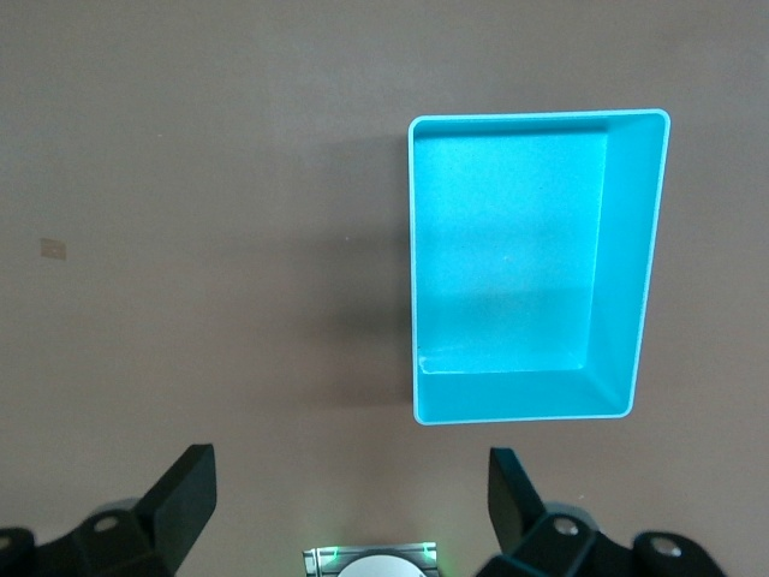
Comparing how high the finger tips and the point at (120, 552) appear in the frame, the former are higher.
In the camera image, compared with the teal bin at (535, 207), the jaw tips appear lower.
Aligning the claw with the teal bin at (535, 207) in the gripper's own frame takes 18.7 centimetres right and 11.2 centimetres up.
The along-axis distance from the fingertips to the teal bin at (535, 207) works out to 39.2 centimetres.
